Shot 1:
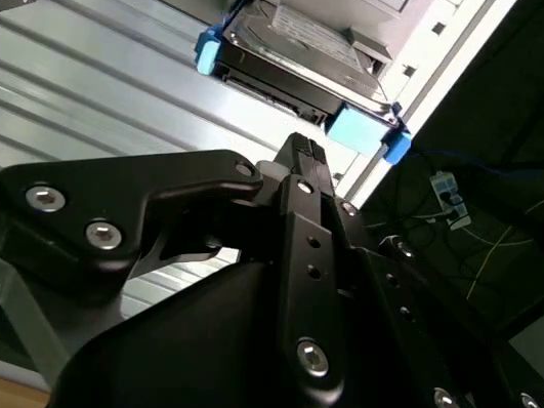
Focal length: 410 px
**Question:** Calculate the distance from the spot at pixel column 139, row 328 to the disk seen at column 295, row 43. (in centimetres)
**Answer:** Approx. 19.4 cm

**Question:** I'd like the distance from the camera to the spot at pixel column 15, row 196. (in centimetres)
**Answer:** Approx. 7.0 cm

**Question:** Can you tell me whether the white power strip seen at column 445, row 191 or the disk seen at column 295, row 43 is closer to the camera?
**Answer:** The disk

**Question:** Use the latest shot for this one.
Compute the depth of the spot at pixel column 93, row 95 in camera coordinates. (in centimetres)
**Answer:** Approx. 37.4 cm

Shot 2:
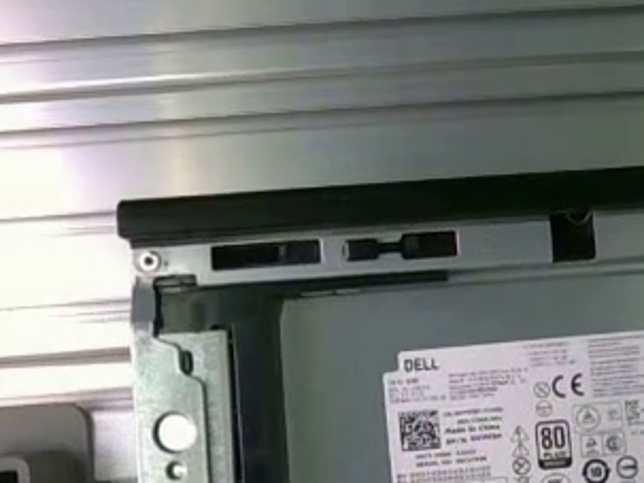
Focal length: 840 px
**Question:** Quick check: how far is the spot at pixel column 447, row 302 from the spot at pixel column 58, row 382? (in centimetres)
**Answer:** Approx. 22.7 cm

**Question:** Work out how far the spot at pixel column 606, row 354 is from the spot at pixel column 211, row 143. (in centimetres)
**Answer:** Approx. 23.0 cm

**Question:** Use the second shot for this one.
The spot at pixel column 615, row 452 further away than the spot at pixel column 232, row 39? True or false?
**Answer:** False

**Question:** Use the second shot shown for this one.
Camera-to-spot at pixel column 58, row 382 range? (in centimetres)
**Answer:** Approx. 37.9 cm

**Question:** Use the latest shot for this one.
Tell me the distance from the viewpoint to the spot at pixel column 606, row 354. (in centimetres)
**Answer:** Approx. 21.0 cm

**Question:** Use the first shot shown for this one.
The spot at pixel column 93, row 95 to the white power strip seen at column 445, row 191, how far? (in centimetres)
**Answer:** Approx. 121.0 cm

